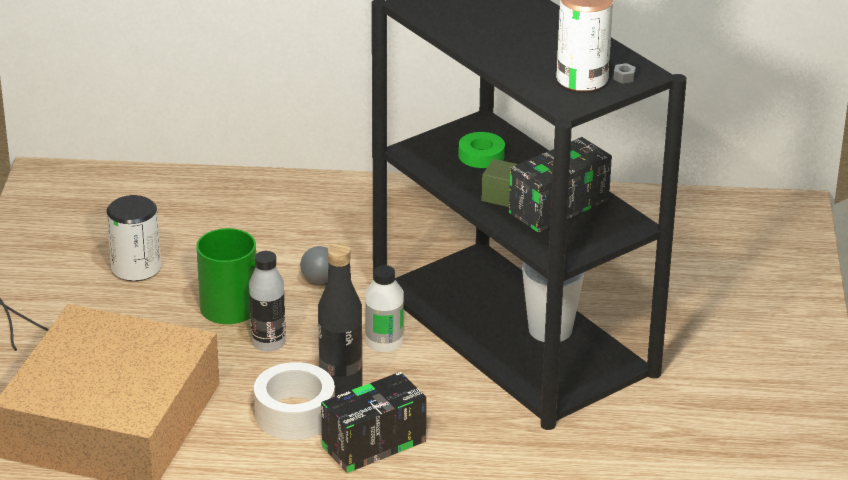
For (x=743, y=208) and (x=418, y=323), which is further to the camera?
(x=743, y=208)

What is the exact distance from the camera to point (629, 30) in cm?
343.0

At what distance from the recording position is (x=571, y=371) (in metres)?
3.160

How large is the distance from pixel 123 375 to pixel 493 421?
19.90 inches

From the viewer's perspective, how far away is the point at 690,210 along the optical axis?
3.519 metres

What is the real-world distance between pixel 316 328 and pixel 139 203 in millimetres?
327

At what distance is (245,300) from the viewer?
10.665 feet

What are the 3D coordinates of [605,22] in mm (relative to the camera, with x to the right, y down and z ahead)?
(227, -272, 2821)

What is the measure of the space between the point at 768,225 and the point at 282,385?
84.9 cm

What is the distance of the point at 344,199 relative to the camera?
3.536 metres

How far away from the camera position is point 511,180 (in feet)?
9.949

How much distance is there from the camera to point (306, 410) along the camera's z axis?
3025 mm

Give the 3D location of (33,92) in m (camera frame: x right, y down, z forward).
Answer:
(-0.616, -0.233, 3.561)

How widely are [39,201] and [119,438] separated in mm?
709

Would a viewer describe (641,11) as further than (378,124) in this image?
Yes

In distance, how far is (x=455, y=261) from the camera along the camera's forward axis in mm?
3379

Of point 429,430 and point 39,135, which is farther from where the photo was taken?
point 39,135
